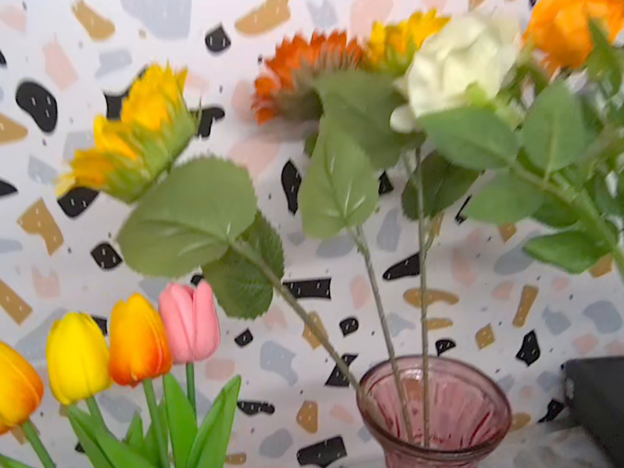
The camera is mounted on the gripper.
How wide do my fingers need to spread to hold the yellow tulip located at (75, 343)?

30 mm

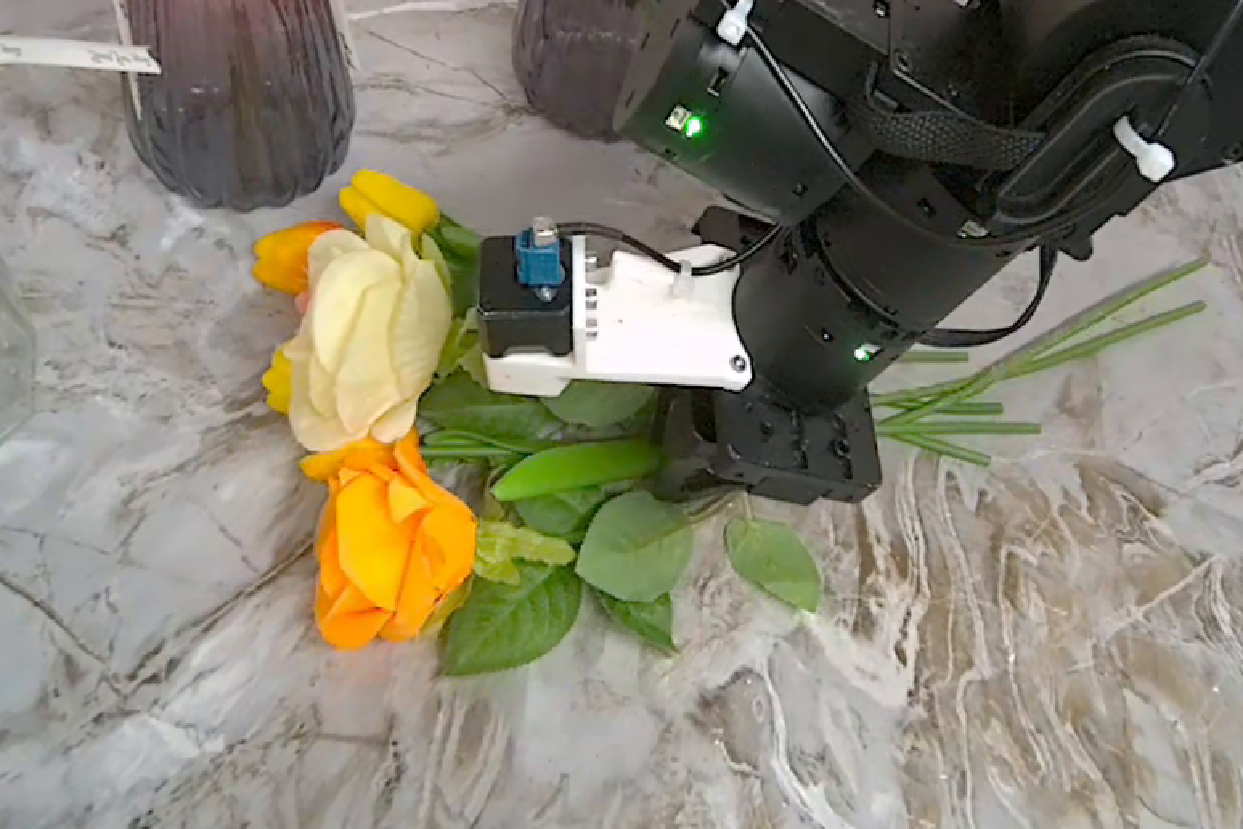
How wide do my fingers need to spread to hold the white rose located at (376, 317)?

51 mm

